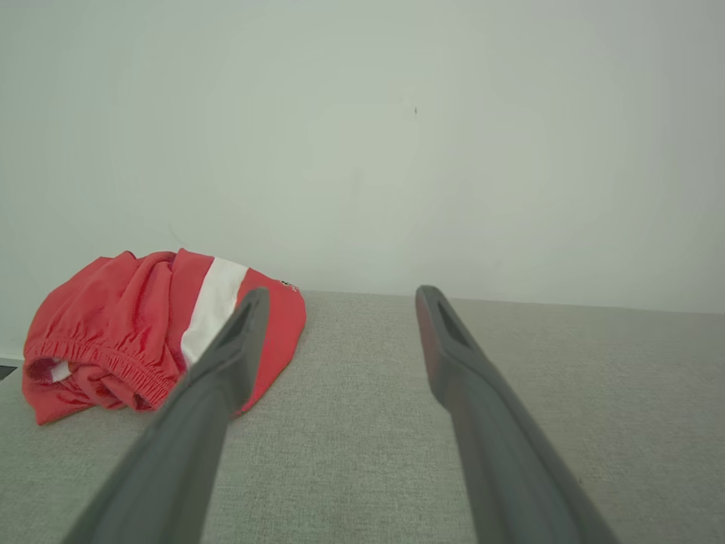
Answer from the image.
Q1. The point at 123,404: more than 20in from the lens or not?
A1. No.

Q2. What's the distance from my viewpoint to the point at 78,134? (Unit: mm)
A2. 573mm.

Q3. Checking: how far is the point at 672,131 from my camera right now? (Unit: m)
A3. 0.614m.

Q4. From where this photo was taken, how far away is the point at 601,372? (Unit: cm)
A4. 36.3cm.

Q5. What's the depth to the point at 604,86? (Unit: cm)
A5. 58.9cm.

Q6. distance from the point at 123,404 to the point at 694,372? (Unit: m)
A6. 0.540m.

